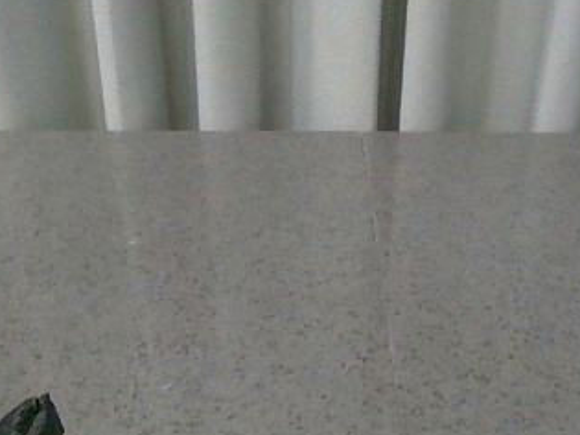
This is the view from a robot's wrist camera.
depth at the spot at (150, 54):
65.4 cm
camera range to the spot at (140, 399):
34.5 cm
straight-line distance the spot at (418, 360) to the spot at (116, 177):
30.6 cm
